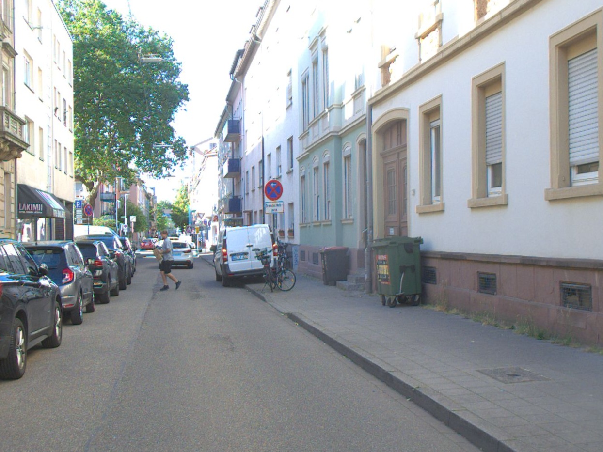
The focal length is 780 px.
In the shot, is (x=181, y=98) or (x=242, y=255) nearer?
(x=242, y=255)

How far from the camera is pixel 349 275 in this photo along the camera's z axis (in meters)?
21.8

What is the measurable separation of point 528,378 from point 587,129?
12.8 feet

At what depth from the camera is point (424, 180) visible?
1640cm

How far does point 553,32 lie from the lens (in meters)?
10.9

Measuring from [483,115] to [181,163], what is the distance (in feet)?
209

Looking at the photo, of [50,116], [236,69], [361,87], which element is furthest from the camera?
[236,69]

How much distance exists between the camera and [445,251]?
49.4 ft

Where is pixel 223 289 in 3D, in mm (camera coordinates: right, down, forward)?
(-2456, 1897, 24387)

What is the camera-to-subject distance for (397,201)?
19.1 metres

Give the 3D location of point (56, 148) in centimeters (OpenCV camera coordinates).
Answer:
(-1352, -405, 4262)

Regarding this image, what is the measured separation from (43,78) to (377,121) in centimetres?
2425

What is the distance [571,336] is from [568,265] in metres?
0.88

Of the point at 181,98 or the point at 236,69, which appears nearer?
the point at 236,69

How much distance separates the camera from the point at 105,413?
22.9ft

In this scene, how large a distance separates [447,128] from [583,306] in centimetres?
563

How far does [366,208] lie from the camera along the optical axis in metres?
22.1

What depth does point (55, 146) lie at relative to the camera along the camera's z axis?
1678 inches

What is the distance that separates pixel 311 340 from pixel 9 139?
55.0 feet

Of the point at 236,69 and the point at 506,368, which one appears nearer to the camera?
the point at 506,368

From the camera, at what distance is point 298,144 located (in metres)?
32.6

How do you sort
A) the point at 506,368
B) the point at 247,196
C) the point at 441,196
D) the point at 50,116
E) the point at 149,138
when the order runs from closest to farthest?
1. the point at 506,368
2. the point at 441,196
3. the point at 50,116
4. the point at 247,196
5. the point at 149,138

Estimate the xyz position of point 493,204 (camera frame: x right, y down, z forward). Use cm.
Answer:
(310, -33, 1284)
